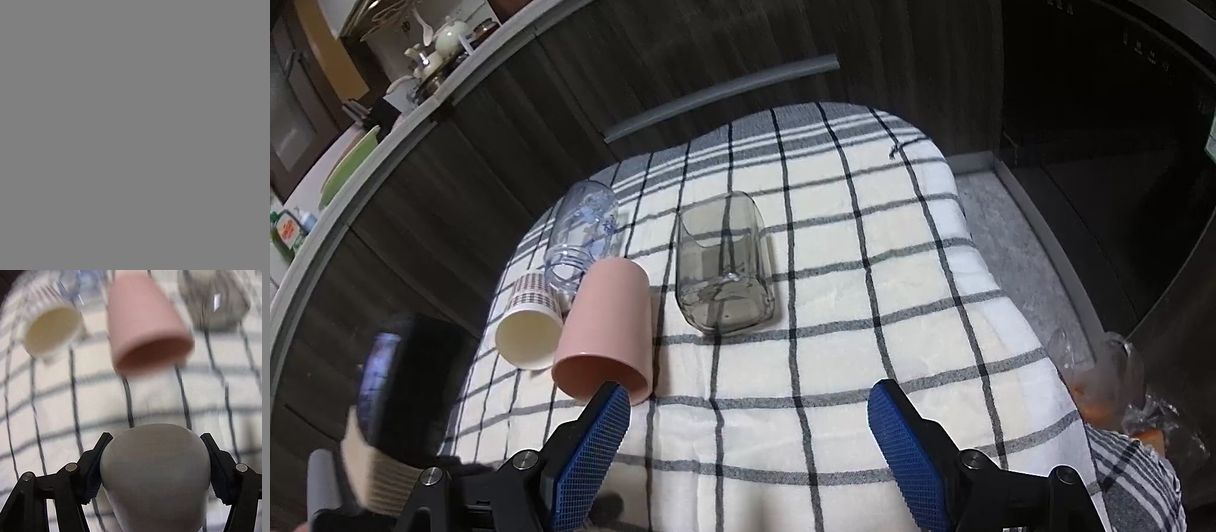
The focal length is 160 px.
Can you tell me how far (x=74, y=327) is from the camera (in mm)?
183

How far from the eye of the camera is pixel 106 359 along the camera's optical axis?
0.630ft

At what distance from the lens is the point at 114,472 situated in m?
0.079

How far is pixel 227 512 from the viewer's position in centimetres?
14.9

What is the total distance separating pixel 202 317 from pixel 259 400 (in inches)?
5.29

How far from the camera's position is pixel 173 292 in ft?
0.651

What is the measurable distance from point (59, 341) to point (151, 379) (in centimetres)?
12.8

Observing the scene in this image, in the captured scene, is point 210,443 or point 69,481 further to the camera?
point 210,443

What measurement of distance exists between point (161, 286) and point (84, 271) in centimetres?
12.3

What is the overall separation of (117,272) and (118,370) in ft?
0.649

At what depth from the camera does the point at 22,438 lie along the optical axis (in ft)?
0.621

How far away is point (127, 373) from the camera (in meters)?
0.181

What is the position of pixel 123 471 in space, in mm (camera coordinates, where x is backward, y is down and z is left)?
(-77, 35, 5)

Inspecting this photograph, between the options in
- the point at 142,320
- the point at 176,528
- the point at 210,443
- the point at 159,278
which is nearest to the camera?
the point at 176,528

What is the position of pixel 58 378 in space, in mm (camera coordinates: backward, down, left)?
(-195, -28, 95)

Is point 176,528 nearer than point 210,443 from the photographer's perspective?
Yes

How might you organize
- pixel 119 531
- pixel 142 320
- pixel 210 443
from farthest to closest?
pixel 119 531 → pixel 142 320 → pixel 210 443

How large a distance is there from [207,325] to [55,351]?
0.207 m

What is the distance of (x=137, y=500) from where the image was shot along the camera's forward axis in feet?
0.226

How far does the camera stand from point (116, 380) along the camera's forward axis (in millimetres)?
187

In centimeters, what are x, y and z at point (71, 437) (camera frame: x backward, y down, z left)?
(-18.2, 4.4, 7.2)

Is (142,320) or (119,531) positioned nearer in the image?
(142,320)
